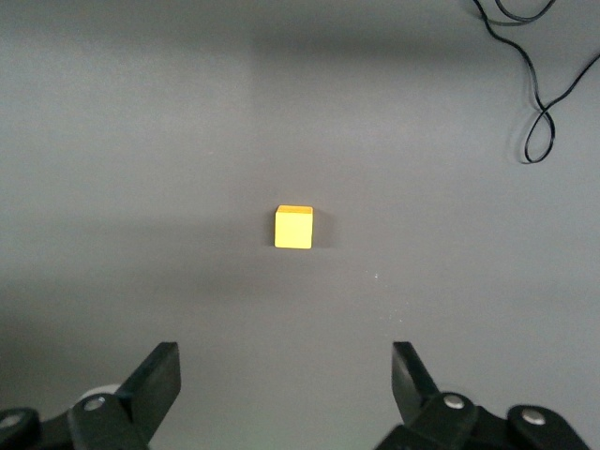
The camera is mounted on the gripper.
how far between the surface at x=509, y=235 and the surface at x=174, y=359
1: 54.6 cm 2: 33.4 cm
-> 1
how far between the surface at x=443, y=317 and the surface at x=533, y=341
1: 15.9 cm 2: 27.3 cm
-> 1
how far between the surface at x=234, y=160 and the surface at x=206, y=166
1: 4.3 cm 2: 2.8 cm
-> 1
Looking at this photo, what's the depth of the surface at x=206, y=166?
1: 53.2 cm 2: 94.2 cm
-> 1
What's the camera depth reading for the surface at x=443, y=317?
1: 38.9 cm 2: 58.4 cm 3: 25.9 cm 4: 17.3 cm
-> 2
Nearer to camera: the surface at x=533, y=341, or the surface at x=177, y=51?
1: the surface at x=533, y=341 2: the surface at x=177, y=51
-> 2
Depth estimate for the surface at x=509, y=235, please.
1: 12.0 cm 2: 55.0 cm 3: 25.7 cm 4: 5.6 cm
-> 2
